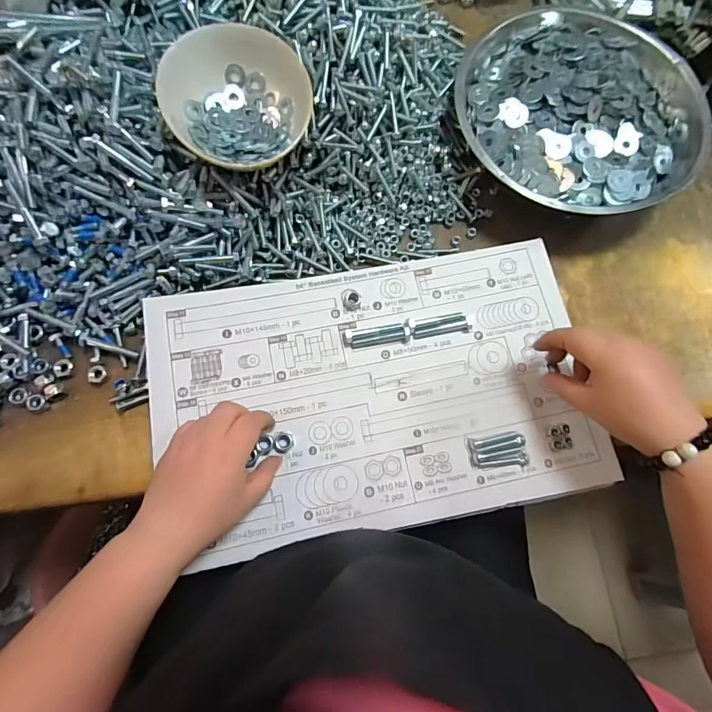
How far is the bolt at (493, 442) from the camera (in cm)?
36.4
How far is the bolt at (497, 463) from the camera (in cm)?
35.9
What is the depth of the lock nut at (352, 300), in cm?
39.6
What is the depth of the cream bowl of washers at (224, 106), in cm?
38.0
